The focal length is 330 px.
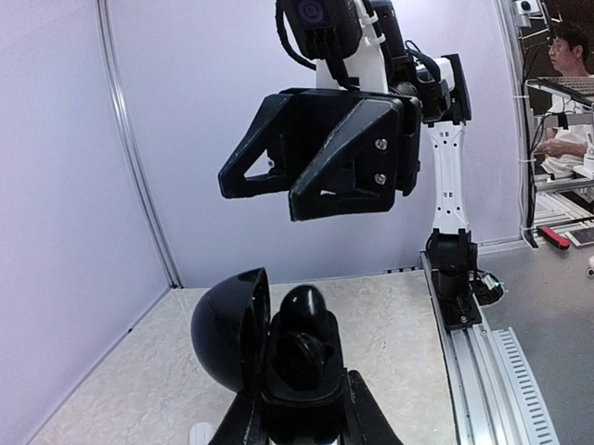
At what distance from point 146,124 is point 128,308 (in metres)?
0.51

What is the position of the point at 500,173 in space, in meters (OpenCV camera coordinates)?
(0.492, -0.120, 0.686)

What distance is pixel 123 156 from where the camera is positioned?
839 mm

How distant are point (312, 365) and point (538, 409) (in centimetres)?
44.3

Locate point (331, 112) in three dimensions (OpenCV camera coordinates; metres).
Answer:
(0.021, -0.067, 0.192)

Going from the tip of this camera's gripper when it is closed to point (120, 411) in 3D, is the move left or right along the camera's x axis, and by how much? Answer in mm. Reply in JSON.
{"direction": "left", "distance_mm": 320}

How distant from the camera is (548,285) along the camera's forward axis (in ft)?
1.71

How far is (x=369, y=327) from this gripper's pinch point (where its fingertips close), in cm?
52.3

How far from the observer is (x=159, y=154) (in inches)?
33.54

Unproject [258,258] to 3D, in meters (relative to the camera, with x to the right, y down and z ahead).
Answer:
(-0.109, 0.097, 0.903)

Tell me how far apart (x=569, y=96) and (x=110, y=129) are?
3.641ft

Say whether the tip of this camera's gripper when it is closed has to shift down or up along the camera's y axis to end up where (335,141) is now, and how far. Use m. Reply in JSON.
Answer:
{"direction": "up", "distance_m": 0.091}

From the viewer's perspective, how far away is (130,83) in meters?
0.79

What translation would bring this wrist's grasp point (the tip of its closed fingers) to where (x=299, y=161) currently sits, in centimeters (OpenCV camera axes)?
(0.0, -9.2, 12.3)

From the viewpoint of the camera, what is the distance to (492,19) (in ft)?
1.84

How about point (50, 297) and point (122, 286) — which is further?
point (122, 286)

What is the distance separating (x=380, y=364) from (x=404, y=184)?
38.6cm

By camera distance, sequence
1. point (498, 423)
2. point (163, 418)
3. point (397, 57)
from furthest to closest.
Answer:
point (163, 418), point (498, 423), point (397, 57)

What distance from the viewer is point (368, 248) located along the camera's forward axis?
0.83 meters

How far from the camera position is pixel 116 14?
2.365 ft

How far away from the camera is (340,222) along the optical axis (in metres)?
0.82

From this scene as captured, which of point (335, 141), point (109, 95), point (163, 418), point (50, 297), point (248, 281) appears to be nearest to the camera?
point (248, 281)

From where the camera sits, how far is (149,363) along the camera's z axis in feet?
1.93

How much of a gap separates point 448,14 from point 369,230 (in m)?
0.57

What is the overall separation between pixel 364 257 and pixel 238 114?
0.48 metres

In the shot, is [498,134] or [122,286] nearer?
[498,134]
